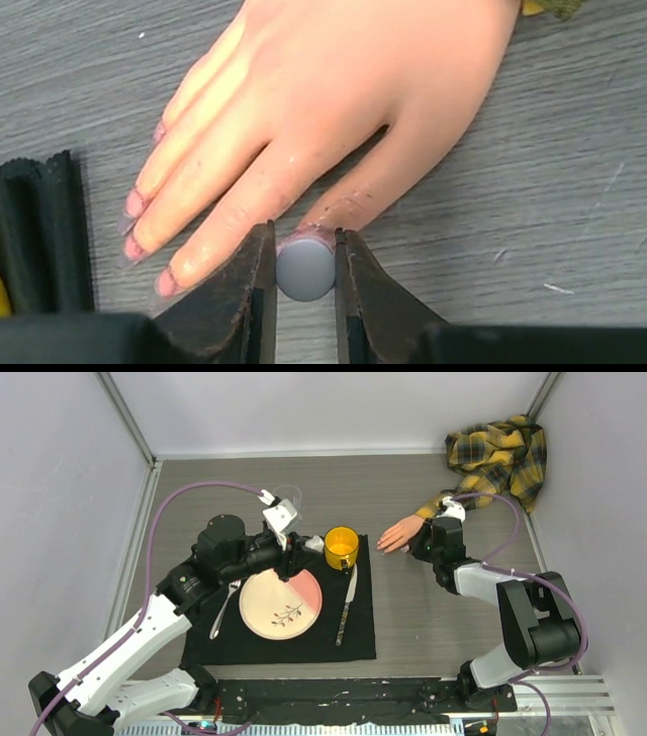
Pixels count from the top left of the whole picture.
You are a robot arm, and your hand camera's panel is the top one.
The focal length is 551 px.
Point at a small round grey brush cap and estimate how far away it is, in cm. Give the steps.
Position in the image: (306, 269)
Edge pixels: (305, 238), (305, 301)
Size in the image = 301 - 238 = 63 px
True size: about 1.5 cm
Distance from the camera = focal length * true size / size in the image = 551 * 1.5 / 63 = 13.1 cm
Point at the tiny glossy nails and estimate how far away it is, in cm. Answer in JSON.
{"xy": [132, 217], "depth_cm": 21.1}
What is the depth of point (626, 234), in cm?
15.8
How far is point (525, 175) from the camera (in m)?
0.169
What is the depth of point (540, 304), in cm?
16.5
